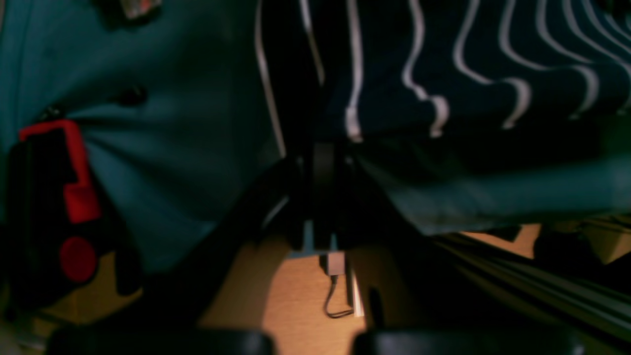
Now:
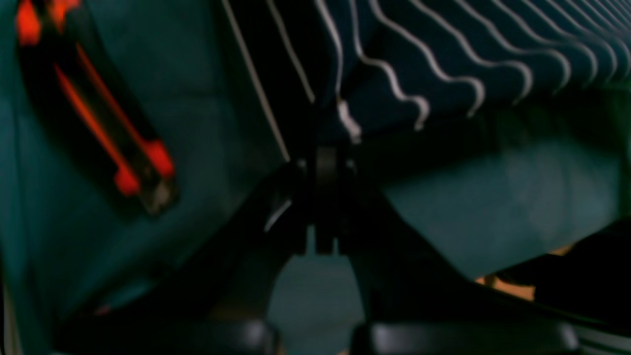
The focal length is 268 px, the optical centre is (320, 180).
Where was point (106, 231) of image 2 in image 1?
[87, 43]
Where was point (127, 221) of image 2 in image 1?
[108, 37]
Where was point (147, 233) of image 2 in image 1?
[125, 54]
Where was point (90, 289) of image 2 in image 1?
[64, 97]
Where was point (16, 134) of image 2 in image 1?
out of view
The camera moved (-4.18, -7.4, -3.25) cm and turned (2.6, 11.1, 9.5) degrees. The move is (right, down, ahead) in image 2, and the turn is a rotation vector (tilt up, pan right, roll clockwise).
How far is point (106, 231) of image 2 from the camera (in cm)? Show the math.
Match in image 1: (87, 43)
Lens distortion: small
Without the rotation = (87, 43) rotated by (-2.6, -11.1, -9.5) degrees = (-42, 81)
Parallax in y = 81 - 231 = -150 px
Pixels from centre = 81 - 180 = -99 px
Depth = (focal length * move down - pixels from centre * move ahead) / parallax = (268 * (-7.4) - (-99) * (-3.25)) / (-150) = (-1983.2 - 321.75) / (-150) = -2304.95 / (-150) = 15.4 cm
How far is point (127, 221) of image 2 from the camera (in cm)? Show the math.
Match in image 1: (108, 37)
Lens distortion: small
Without the rotation = (108, 37) rotated by (-2.6, -11.1, -9.5) degrees = (-12, 72)
Parallax in y = 72 - 221 = -149 px
Pixels from centre = 72 - 180 = -108 px
Depth = (focal length * move down - pixels from centre * move ahead) / parallax = (268 * (-7.4) - (-108) * (-3.25)) / (-149) = (-1983.2 - 351) / (-149) = -2334.2 / (-149) = 15.7 cm
